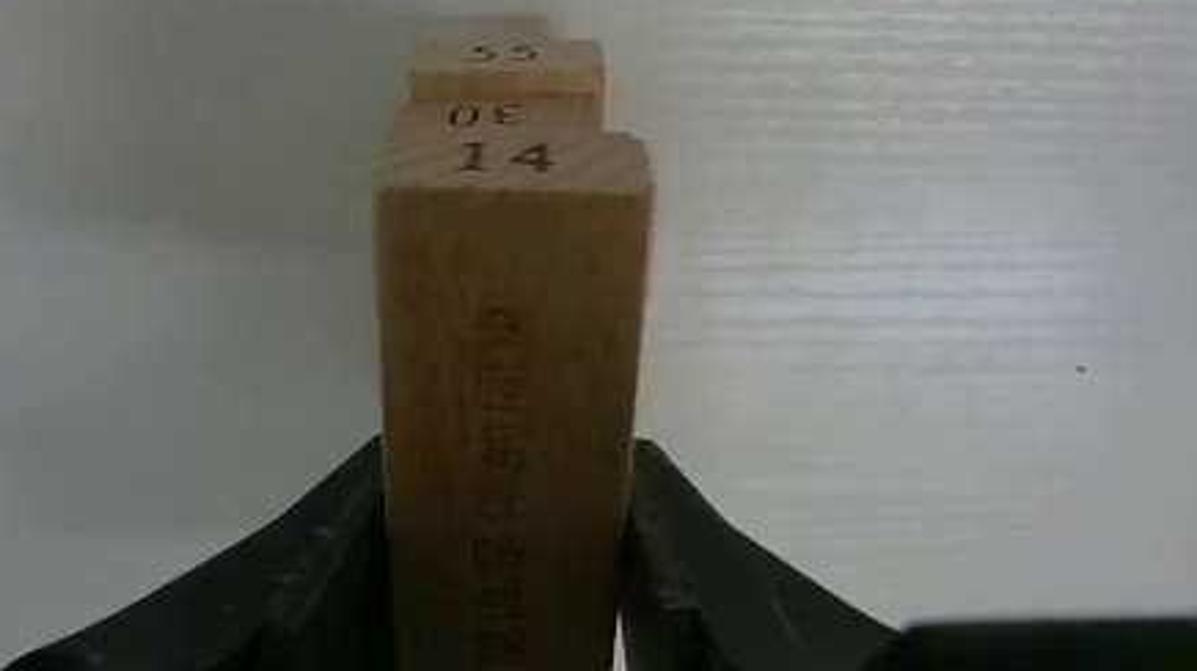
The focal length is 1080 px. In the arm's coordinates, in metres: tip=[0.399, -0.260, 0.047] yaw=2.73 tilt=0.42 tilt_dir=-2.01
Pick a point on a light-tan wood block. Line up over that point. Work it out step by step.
Light-tan wood block: at (488, 70)
Going straight down, the gripper lands at: (509, 454)
Offset right in the image ≈ -0.001 m
Offset up in the image ≈ 0.053 m
Image right, in the arm's axes = (cos(yaw), sin(yaw)) = (cos(2.73), sin(2.73)) = (-0.916, 0.400)
Image up, in the arm's axes = (-sin(yaw), cos(yaw)) = (-0.400, -0.916)
Move = offset right × image right + offset up × image up = -0.001 × (-0.916, 0.400) + 0.053 × (-0.400, -0.916) = (-0.020, -0.049) m
Goal = tip + move = (0.399, -0.260) + (-0.020, -0.049) = (0.379, -0.309) m
Distance to move = √((-0.020)² + (-0.049)²) = 0.053 m
Lined up before the move (within 0.02 m)? 0.053 ≥ 0.02, so no
